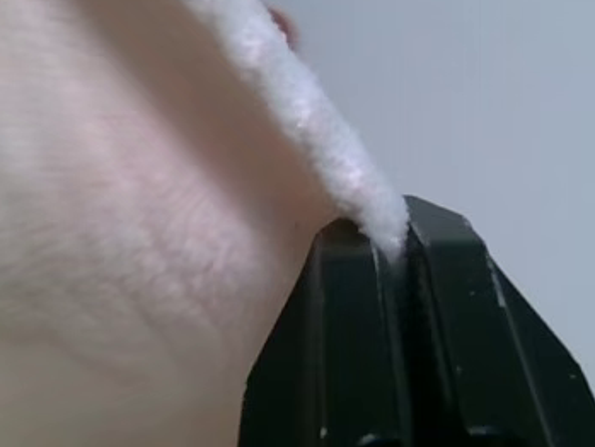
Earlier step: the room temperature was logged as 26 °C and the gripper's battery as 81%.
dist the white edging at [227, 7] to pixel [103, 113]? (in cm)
3.5 cm
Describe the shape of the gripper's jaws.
Angular, tapering towards blunt tips
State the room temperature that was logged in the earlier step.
The room temperature was logged as 26 °C.
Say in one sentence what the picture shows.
The picture shows a close-up of a dark gripper pinching the edge of a fuzzy, pale piece of fabric.
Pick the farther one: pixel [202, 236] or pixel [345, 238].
Pixel [202, 236]
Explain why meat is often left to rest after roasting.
Resting lets the juices settle back through the meat, so less runs out when it is carved.
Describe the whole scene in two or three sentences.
A dark gripper at the bottom of the view has its jaws closed on the edge of a soft, fluffy, pale fabric. The fabric fills the left side, looking slightly pinkish, and a plain pale grey surface lies to the right. A small reddish-brown thing peeks out from behind the fabric's edge near the top.
